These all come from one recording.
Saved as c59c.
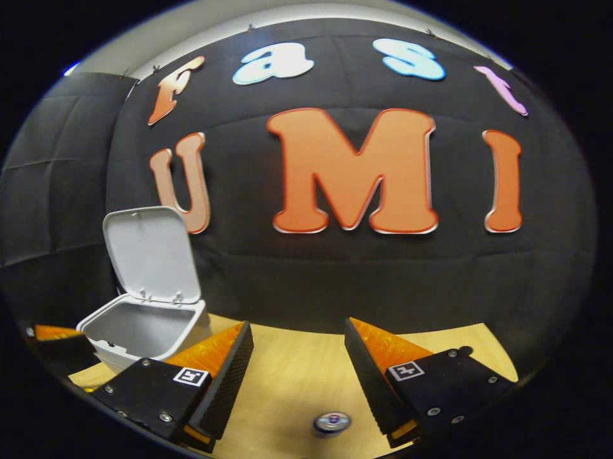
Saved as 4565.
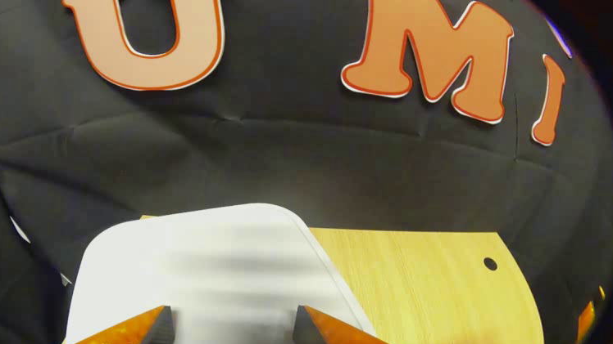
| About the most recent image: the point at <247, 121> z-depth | 452 mm. |
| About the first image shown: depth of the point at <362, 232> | 416 mm. |
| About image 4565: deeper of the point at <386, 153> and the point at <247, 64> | The point at <386, 153>. |
